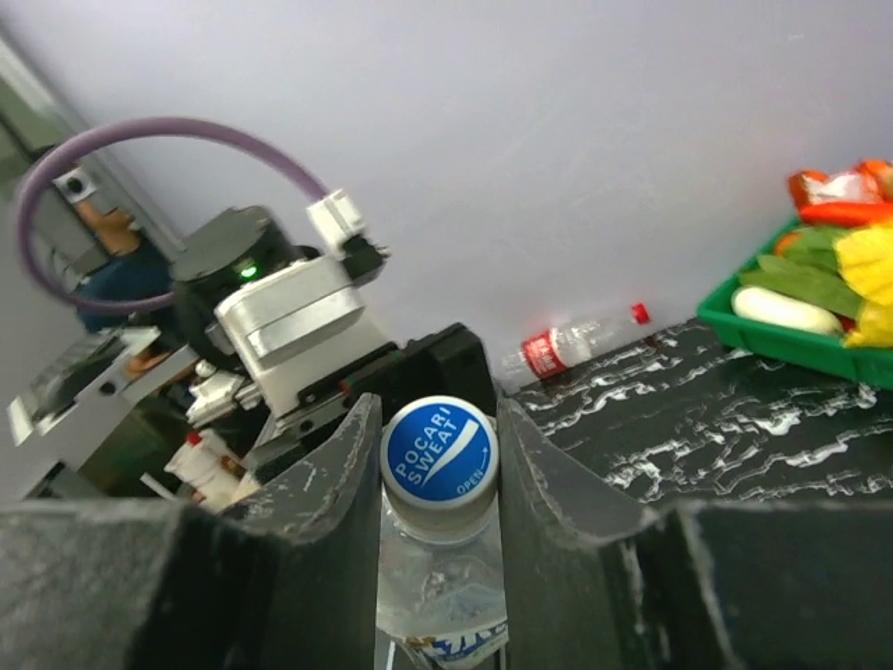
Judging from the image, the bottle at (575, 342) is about 23.3 cm long.
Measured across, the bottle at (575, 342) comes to 6.3 cm.
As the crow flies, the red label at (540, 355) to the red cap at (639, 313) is 15.4 cm.
